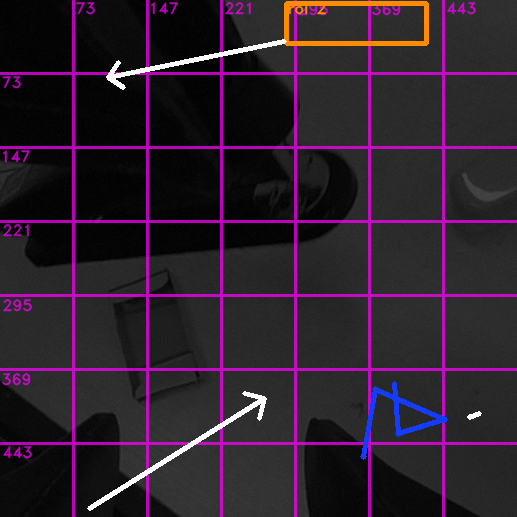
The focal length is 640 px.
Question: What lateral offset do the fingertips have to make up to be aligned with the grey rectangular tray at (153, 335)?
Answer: Left: 3.7 cm.

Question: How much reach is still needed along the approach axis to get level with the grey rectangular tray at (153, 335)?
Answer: 16.3 cm.

